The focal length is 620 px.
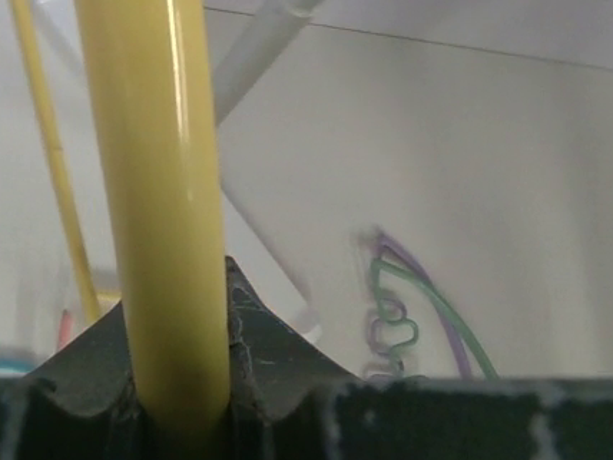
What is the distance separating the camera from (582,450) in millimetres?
36

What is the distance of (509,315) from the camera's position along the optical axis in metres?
0.627

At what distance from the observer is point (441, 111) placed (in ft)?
2.105

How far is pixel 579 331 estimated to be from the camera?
660mm

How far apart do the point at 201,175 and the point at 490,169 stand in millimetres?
616

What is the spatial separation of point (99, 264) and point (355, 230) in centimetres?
23.2

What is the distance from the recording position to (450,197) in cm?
62.5

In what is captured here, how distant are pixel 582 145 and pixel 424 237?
0.779 ft

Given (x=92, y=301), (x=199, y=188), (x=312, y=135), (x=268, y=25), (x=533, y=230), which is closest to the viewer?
(x=199, y=188)

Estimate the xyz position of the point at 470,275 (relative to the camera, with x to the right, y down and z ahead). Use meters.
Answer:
(0.150, 0.042, 0.617)

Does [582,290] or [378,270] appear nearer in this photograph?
[378,270]

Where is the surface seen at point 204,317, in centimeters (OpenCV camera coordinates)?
(-1.3, 1.1, 7.6)

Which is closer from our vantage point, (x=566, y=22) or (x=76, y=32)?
(x=76, y=32)

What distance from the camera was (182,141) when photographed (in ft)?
0.221

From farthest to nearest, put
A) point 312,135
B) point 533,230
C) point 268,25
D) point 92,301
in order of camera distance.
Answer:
point 533,230, point 312,135, point 92,301, point 268,25

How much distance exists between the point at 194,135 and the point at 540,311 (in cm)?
62.8

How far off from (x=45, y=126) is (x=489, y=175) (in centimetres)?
43.1

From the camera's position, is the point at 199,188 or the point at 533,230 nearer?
the point at 199,188

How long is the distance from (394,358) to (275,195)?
175mm

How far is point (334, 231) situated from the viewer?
1.844 feet

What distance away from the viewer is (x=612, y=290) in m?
0.690

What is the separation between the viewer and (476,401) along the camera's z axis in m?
0.036

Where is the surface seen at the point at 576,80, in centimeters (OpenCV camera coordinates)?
(29.4, -16.7, 73.2)
